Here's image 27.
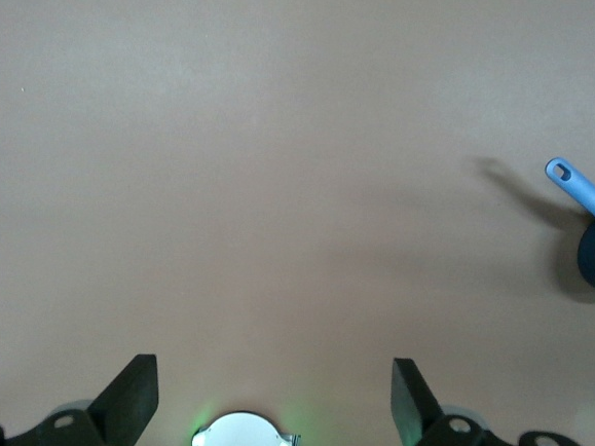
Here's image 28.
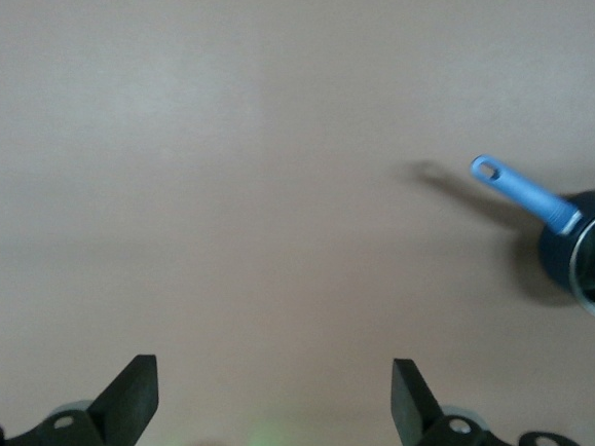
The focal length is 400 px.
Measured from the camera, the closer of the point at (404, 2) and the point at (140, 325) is the point at (404, 2).
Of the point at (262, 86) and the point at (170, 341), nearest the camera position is the point at (262, 86).
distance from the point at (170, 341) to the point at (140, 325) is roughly 5.5 cm
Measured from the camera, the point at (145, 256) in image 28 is 61.7 cm away.
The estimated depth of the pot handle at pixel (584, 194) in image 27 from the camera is 53.5 cm.
